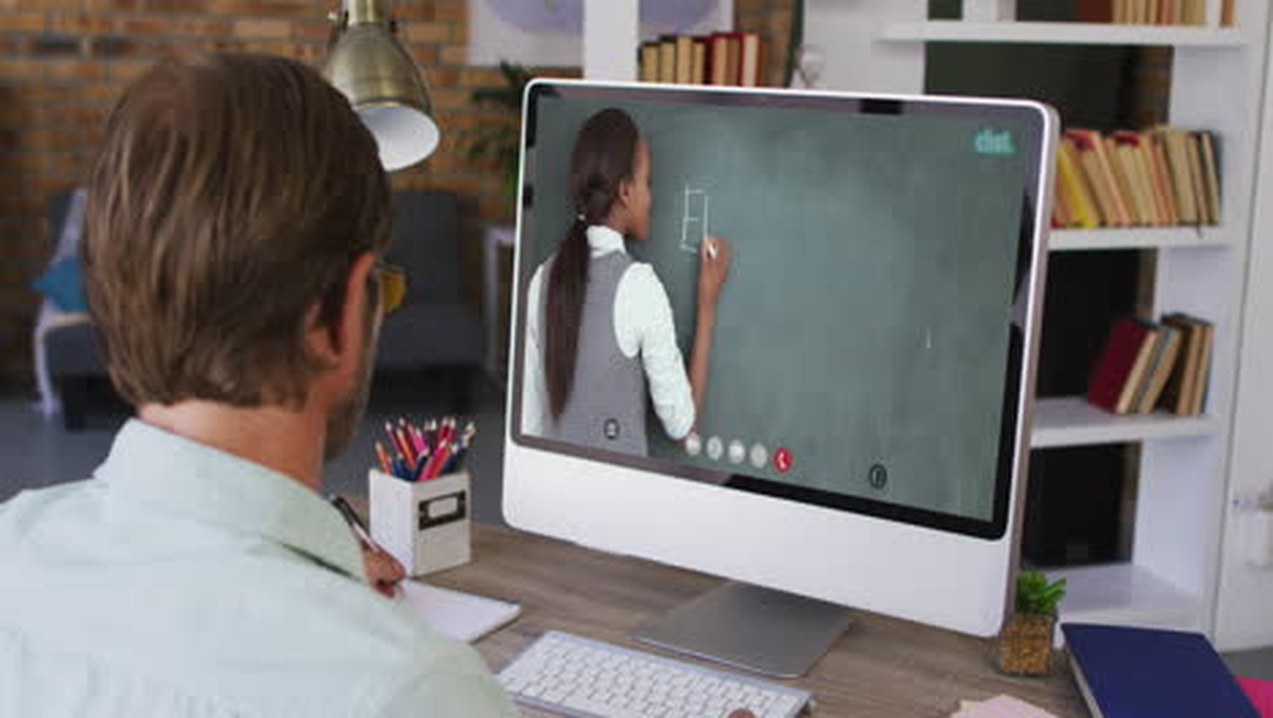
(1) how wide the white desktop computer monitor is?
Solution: 1.9 ft.
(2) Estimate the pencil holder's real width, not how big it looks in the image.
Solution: 0.3 ft.
